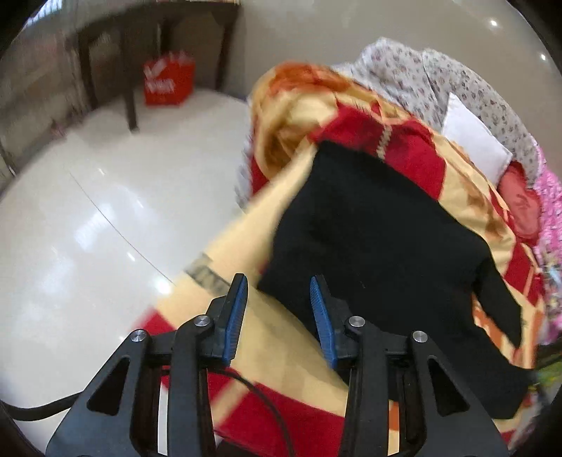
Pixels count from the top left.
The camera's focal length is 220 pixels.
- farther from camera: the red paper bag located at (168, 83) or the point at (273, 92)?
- The red paper bag located at (168, 83)
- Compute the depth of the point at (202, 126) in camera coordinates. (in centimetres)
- 112.4 cm
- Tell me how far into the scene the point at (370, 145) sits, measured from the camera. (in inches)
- 12.3 in
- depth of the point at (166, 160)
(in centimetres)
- 92.4 cm
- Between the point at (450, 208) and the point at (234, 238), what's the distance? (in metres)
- 0.357 m
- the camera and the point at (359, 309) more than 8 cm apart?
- Yes
